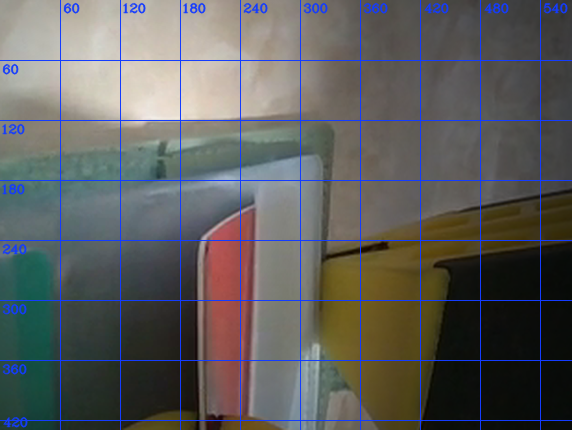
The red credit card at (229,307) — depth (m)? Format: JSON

{"value_m": 0.113}

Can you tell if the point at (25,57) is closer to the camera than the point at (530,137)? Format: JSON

{"value": true}

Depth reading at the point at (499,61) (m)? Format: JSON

{"value_m": 0.277}

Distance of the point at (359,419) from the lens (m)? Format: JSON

{"value_m": 0.202}

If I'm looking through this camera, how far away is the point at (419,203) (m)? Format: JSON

{"value_m": 0.221}

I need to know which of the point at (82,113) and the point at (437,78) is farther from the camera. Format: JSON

{"value": "point at (437,78)"}

